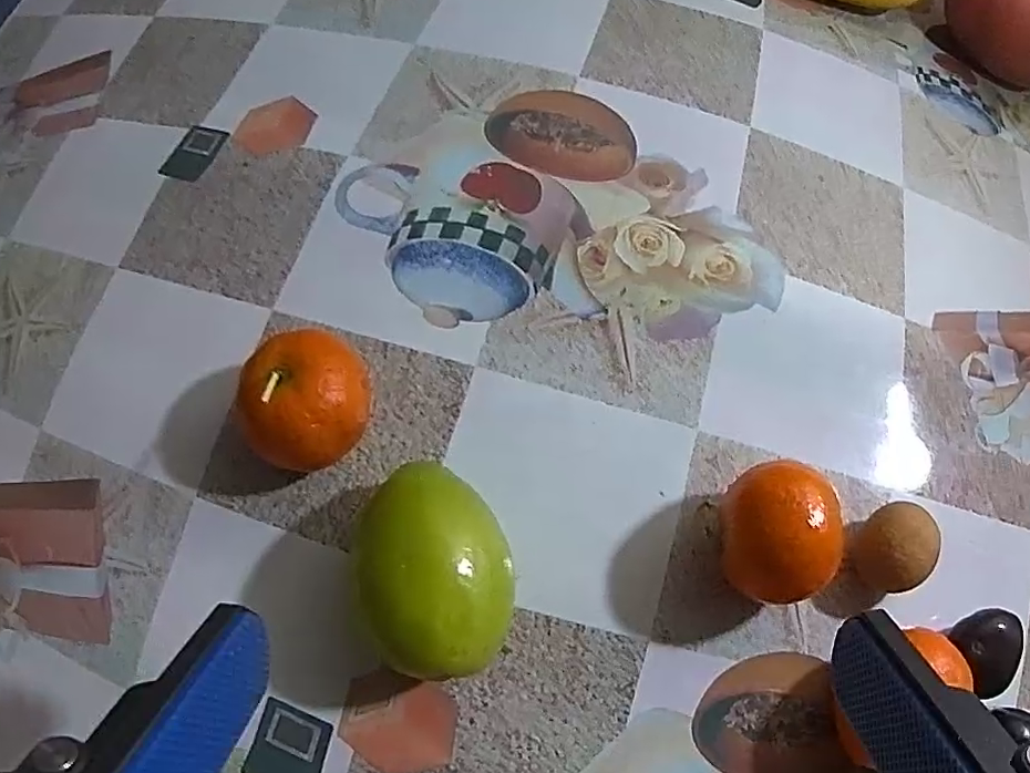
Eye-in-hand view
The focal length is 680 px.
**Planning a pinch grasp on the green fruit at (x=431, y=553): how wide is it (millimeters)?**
35 mm

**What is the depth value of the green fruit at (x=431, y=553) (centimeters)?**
14.4 cm

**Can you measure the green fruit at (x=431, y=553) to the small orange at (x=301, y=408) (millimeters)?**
49 mm

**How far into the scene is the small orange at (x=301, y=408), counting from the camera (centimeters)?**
15.9 cm

